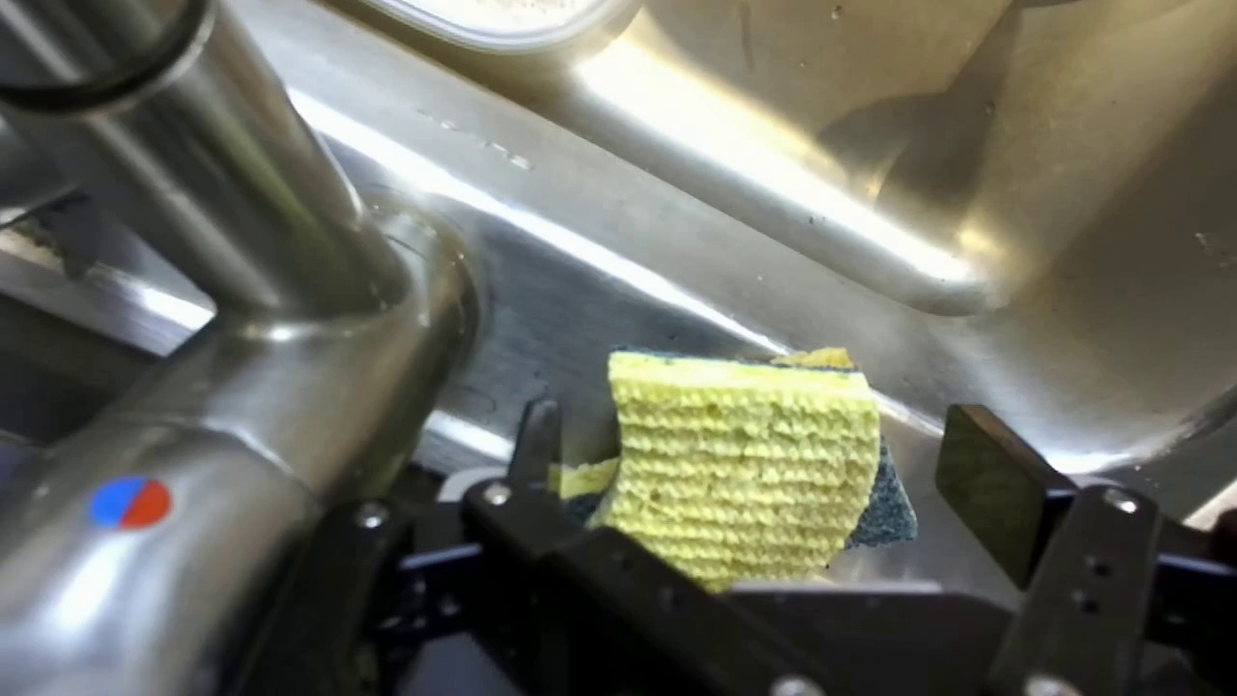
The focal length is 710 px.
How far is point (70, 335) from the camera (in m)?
0.230
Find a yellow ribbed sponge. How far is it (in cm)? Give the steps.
Position in the image: (740, 489)
Opposite edges: (617, 469), (874, 473)
Apparent span = √((874 - 617)² + (473 - 469)²) = 257 px
Real span ≈ 6.6 cm
Depth = focal length · real span / apparent span = 710 · 6.6 / 257 = 18.2 cm
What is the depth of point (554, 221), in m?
0.205
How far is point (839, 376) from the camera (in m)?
0.184
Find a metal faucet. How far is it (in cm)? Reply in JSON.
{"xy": [157, 515], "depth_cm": 9.6}
